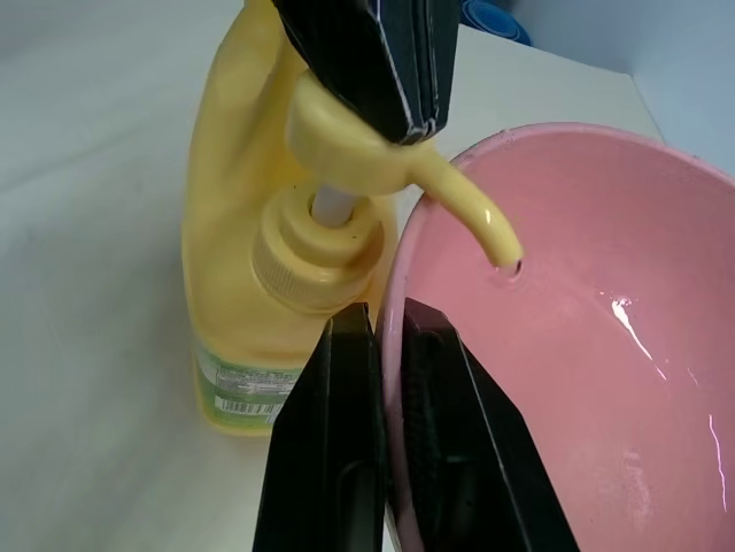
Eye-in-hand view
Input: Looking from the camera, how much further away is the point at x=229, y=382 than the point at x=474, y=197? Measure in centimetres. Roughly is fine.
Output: ~9 cm
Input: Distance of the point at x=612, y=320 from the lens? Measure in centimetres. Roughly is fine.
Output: ~15 cm
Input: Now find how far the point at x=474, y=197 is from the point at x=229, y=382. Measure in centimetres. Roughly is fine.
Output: ~12 cm
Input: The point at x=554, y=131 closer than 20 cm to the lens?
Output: yes
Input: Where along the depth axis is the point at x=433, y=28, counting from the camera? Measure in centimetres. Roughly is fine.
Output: ~7 cm
